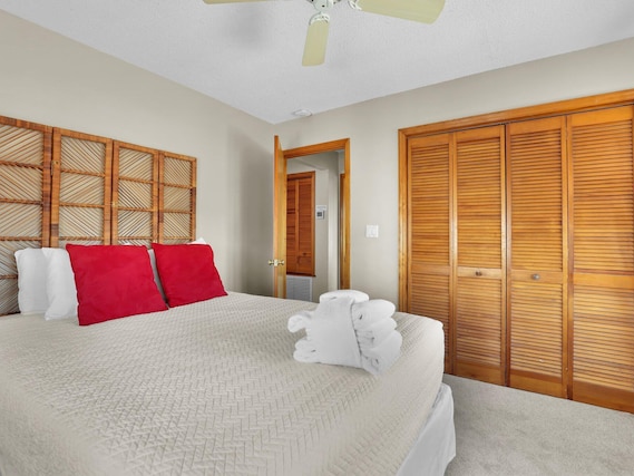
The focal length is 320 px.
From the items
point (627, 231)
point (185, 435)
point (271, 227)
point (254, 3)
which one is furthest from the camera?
point (271, 227)

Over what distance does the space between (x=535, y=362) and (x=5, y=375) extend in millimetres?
3128

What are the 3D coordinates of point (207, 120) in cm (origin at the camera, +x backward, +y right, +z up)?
(-308, -107, 114)

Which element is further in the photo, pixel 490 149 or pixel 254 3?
pixel 490 149

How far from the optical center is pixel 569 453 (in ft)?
5.98

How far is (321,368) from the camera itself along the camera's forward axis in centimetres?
113

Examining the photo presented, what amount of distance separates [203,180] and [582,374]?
341 centimetres

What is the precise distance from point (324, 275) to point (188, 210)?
235 centimetres

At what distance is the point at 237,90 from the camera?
2961 mm

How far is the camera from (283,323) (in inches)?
67.2

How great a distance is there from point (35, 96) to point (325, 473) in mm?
2615

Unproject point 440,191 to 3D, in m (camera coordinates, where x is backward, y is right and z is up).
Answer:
(-2.91, 1.09, 0.41)

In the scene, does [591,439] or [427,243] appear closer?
[591,439]

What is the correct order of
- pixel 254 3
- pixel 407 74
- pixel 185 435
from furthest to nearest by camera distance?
pixel 407 74, pixel 254 3, pixel 185 435

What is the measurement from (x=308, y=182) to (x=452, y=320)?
9.39 ft

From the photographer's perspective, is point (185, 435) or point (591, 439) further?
point (591, 439)

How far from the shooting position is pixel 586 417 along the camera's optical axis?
2.19m

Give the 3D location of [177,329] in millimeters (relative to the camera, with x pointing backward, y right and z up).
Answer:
(-1566, -693, -453)

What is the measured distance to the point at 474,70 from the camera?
268 cm

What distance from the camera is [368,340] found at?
1.14 metres

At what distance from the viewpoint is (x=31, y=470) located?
2.72 feet

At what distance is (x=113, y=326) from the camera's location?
158 cm

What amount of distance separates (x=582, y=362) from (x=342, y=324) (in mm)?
2253
